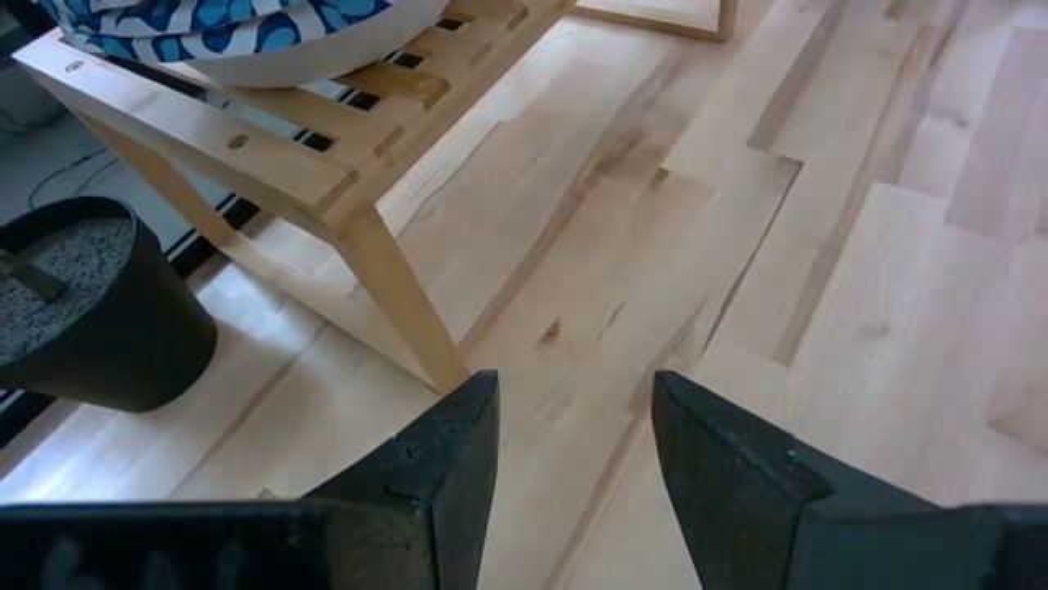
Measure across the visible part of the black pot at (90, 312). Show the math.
True size ≈ 12.7 cm
Edges: (108, 199), (108, 407)
Apparent size = 407 - 199 = 208 px
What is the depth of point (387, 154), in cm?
18.8
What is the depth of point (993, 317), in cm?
28.3
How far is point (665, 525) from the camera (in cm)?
25.6
